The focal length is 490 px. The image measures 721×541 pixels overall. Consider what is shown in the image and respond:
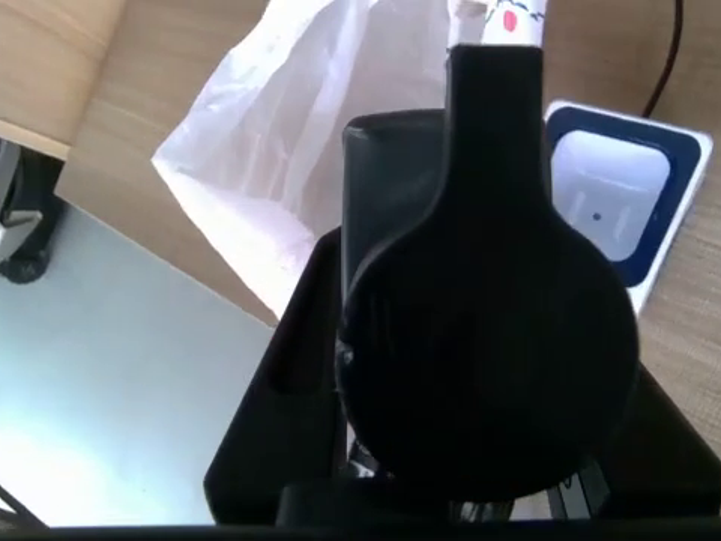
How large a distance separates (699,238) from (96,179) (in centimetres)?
63.7

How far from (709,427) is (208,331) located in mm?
1326

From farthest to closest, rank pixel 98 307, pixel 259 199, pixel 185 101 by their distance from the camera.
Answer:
pixel 98 307 > pixel 185 101 > pixel 259 199

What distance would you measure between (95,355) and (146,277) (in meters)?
0.314

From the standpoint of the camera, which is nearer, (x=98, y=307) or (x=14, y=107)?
(x=14, y=107)

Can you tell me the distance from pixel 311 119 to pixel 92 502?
5.101 feet

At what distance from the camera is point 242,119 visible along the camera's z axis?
410 millimetres

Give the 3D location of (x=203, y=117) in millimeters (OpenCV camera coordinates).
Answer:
(-125, -121, 398)

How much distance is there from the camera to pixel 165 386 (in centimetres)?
146.4

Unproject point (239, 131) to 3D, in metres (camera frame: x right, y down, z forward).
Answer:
(-0.100, -0.114, 0.411)

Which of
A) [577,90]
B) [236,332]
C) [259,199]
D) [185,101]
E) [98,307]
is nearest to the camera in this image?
[577,90]

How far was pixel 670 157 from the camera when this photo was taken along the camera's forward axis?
9.76 inches

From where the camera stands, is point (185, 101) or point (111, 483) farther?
point (111, 483)

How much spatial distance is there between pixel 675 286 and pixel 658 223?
0.064 metres

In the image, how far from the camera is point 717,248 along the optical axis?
28.5cm

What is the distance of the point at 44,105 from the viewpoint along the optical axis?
628 mm

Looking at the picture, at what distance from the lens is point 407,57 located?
0.399m

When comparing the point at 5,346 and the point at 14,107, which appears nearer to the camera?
the point at 14,107

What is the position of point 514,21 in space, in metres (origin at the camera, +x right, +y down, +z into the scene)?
(0.082, -0.133, 0.260)

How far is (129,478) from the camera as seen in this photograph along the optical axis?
1.455 meters

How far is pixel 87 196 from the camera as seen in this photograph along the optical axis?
0.628m

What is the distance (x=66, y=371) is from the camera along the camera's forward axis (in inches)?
66.89

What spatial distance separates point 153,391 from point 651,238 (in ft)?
4.913
